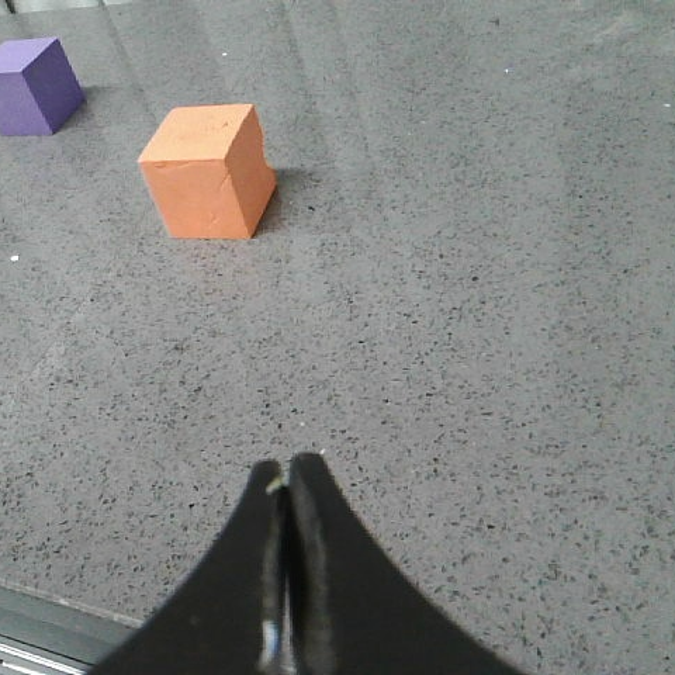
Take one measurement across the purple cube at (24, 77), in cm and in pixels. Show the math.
Actual size ~ 8.9 cm
Opposite edges: (4, 42), (55, 131)
Size in pixels = sqrt((55 - 4)**2 + (131 - 42)**2) = 103 px
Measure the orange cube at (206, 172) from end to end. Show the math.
Actual size ~ 8.4 cm
Opposite edges: (206, 106), (206, 238)
Size in pixels = 238 - 106 = 132 px
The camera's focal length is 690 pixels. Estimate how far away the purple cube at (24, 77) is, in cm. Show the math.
Depth = focal length * actual size / size in pixels = 690 * 8.9 / 103 = 59.6 cm
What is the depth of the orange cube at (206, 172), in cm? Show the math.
Depth = focal length * actual size / size in pixels = 690 * 8.4 / 132 = 43.9 cm
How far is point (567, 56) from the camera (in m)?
0.514
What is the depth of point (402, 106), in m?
0.518
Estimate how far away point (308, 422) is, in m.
0.337
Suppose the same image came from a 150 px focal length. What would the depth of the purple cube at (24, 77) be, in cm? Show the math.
Depth = focal length * actual size / size in pixels = 150 * 8.9 / 103 = 13.0 cm
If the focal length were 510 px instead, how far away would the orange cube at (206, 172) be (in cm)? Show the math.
Depth = focal length * actual size / size in pixels = 510 * 8.4 / 132 = 32.5 cm
